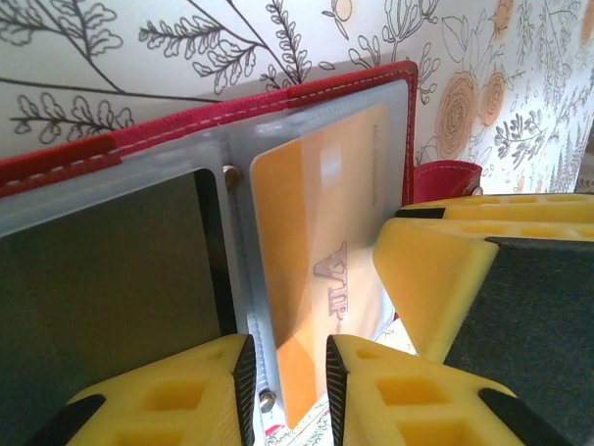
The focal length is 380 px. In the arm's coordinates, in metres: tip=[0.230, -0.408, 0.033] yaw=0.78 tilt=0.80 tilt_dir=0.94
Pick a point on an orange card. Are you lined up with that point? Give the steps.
Orange card: at (320, 260)
Going straight down, the gripper lands at: (277, 342)
Error right in the picture ≈ 0.015 m
Error up in the picture ≈ 0.017 m
Picture right, in the arm's axes = (cos(yaw), sin(yaw)) = (cos(0.78), sin(0.78)) = (0.711, 0.703)
Picture up, in the arm's axes = (-sin(yaw), cos(yaw)) = (-0.703, 0.711)
Move = error right · picture right + error up · picture up = 0.015 · (0.711, 0.703) + 0.017 · (-0.703, 0.711) = (-0.001, 0.023) m
New position = tip + move = (0.230, -0.408) + (-0.001, 0.023) = (0.229, -0.385) m
Distance to move = √((-0.001)² + 0.023²) = 0.023 m
Lined up (within 0.02 m)? 0.023 ≥ 0.02, so no
